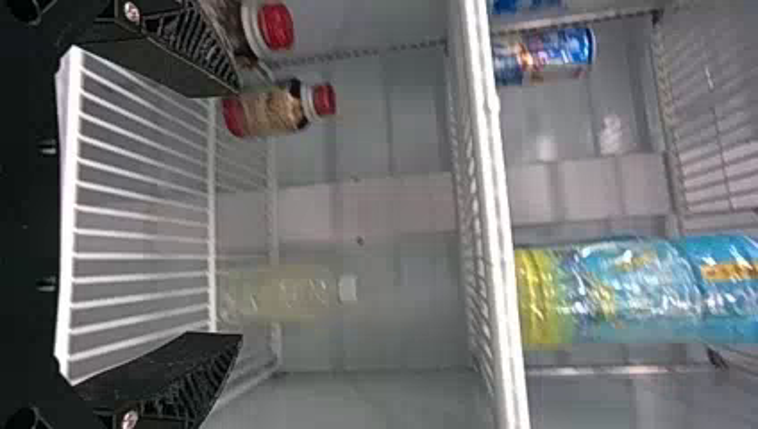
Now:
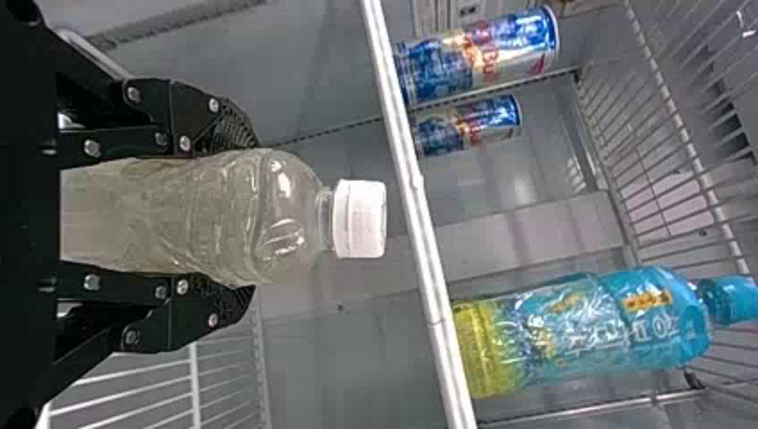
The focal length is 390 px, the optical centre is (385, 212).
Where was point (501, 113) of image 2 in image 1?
[572, 48]
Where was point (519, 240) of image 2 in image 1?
[558, 194]
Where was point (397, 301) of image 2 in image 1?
[420, 242]
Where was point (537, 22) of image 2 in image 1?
out of view
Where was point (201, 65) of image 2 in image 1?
out of view
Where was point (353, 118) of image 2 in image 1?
[396, 39]
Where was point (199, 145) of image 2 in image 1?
moved
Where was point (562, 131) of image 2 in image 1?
[624, 81]
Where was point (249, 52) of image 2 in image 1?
out of view
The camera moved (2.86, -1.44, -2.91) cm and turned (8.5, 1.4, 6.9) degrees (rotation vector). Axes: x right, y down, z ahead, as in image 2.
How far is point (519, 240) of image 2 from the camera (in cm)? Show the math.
Same point in image 1: (558, 194)
Lens distortion: small
Corrected for the turn = (558, 194) rotated by (-8.5, -1.4, -6.9) degrees = (547, 232)
Shift in x = 547 - 519 = 28 px
Pixels from centre = 547 - 385 = 162 px
Depth = (focal length · move right - pixels from centre · move ahead) / shift = (390 · 2.86 - 162 · (-2.91)) / 28 = (1115.4 - (-471.42)) / 28 = 1586.82 / 28 = 56.7 cm
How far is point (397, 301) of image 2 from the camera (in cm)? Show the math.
Same point in image 1: (420, 242)
Lens distortion: small
Corrected for the turn = (420, 242) rotated by (-8.5, -1.4, -6.9) degrees = (418, 297)
Shift in x = 418 - 397 = 21 px
Pixels from centre = 418 - 385 = 33 px
Depth = (focal length · move right - pixels from centre · move ahead) / shift = (390 · 2.86 - 33 · (-2.91)) / 21 = (1115.4 - (-96.03)) / 21 = 1211.43 / 21 = 57.7 cm
